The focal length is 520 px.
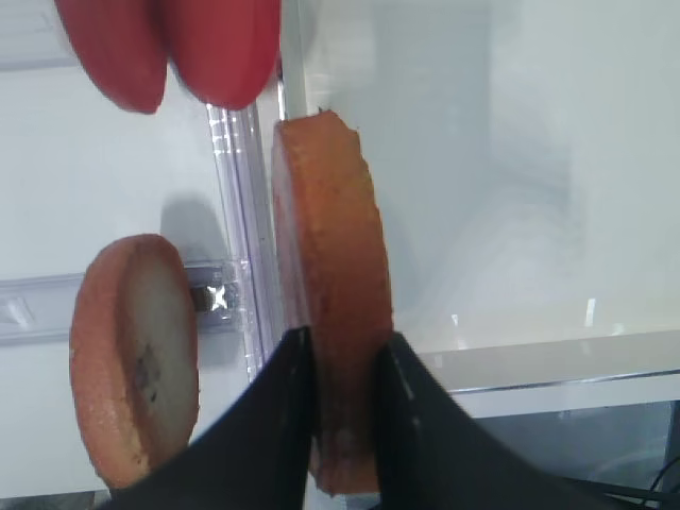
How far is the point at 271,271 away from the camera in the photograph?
0.256 metres

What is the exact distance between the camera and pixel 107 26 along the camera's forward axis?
6.12 inches

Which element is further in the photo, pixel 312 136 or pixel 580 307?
pixel 580 307

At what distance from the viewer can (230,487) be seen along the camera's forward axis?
62mm

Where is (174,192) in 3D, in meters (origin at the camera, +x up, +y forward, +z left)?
(0.018, 0.246, 0.078)

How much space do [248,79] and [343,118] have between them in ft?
0.234

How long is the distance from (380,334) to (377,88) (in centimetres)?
15.7

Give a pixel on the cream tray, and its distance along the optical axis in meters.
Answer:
[478,214], 0.254 meters

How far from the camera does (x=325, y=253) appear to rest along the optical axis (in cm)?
9.8

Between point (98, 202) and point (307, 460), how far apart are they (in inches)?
7.37

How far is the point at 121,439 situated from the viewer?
170 mm

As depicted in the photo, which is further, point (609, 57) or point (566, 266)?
point (566, 266)

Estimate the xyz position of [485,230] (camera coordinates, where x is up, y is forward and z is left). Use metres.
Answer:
(0.001, 0.257, -0.071)

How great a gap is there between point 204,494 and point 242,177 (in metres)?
0.194

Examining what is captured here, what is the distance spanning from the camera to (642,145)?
24.6 cm

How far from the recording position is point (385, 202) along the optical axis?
25.1 cm

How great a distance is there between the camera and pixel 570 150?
24.5cm

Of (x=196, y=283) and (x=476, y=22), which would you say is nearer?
(x=476, y=22)
